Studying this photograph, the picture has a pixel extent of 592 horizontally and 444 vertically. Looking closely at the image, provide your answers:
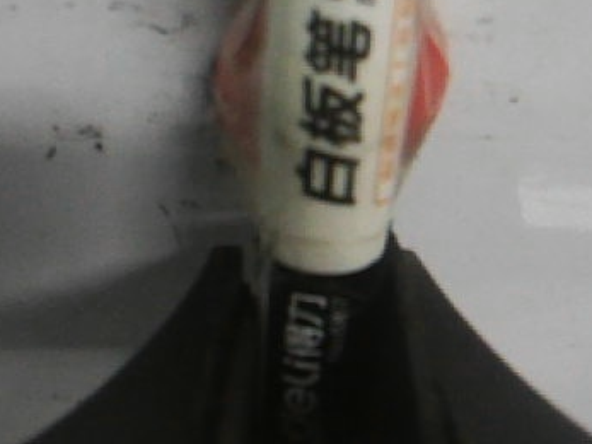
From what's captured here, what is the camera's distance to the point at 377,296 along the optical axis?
4.04 inches

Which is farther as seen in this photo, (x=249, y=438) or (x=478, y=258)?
(x=478, y=258)

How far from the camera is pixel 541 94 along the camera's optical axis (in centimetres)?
11.6

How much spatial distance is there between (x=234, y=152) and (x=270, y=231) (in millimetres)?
11

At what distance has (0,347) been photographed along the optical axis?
14.8cm

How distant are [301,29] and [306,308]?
1.35 inches

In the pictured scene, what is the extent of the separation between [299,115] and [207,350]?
0.085 ft

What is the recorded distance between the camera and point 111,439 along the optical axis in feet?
0.235

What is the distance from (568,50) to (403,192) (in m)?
0.032

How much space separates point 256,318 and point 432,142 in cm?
3.7

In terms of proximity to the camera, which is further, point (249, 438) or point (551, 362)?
point (551, 362)

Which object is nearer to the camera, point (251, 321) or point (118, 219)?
point (251, 321)

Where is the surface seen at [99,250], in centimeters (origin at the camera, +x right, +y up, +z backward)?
(-3.1, -0.4, -13.4)

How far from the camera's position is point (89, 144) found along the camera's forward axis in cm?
12.1

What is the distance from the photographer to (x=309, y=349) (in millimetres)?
103

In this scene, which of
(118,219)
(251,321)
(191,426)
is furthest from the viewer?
(118,219)

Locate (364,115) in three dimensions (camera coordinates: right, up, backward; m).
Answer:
(0.007, 0.011, -0.086)

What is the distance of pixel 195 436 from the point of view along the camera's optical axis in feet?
0.234

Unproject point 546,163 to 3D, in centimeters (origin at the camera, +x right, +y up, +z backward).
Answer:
(3.7, 0.9, -12.4)

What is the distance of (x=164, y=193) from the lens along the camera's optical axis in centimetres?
12.7

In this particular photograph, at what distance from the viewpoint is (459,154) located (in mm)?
123

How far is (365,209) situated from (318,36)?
2.1 centimetres

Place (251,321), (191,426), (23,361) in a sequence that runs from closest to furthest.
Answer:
(191,426) → (251,321) → (23,361)
